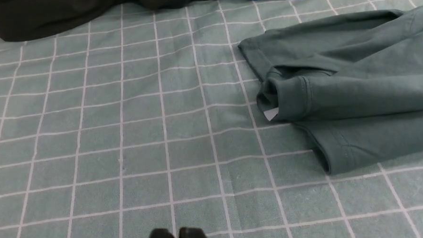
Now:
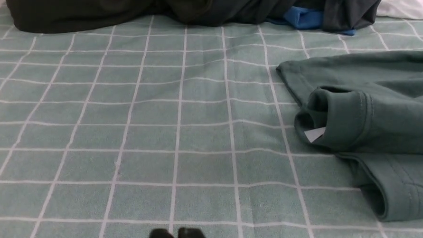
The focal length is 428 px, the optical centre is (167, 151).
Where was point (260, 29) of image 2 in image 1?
[220, 5]
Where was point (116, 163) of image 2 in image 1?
[119, 160]
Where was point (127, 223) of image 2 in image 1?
[138, 209]
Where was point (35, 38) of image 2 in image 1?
[21, 47]
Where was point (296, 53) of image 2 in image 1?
[253, 26]
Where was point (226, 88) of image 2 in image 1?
[197, 73]
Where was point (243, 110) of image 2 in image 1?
[214, 93]
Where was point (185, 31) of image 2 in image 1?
[153, 18]
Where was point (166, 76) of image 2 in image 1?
[145, 69]
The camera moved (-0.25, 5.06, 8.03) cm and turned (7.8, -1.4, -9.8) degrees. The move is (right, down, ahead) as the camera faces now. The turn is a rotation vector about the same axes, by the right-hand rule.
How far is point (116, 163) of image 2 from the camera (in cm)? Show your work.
In image 1: (119, 160)
Lens distortion: small
With the camera's turn undone = (119, 160) rotated by (-7.8, 1.4, 9.8) degrees = (123, 211)
Disparity in y = 211 - 163 = 48 px
Pixels from centre = 211 - 151 = 60 px
Depth = (focal length * move down - pixels from centre * move ahead) / disparity = (428 * 5.06 - 60 * 8.03) / 48 = (2165.68 - 481.8) / 48 = 1683.88 / 48 = 35.1 cm
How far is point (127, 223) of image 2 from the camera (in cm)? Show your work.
In image 1: (138, 209)
Lens distortion: small
With the camera's turn undone = (138, 209) rotated by (-7.8, 1.4, 9.8) degrees = (133, 264)
Disparity in y = 264 - 223 = 41 px
Pixels from centre = 264 - 151 = 113 px
Depth = (focal length * move down - pixels from centre * move ahead) / disparity = (428 * 5.06 - 113 * 8.03) / 41 = (2165.68 - 907.39) / 41 = 1258.29 / 41 = 30.7 cm
